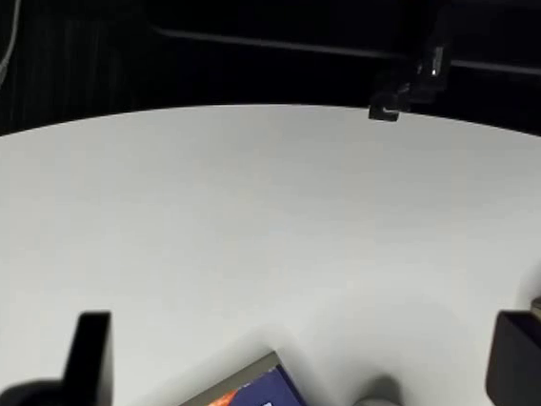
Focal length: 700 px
the surface at x=42, y=20 camera range ... 137.2 cm
d(the surface at x=18, y=87, the surface at x=168, y=187) ... 88.0 cm
depth to the surface at x=297, y=267 ... 63.5 cm
closer one (the surface at x=18, y=87, the surface at x=168, y=187) ... the surface at x=168, y=187
depth reading for the surface at x=66, y=328 ... 61.9 cm
real distance the surface at x=297, y=267 to the surface at x=42, y=20 ... 97.4 cm
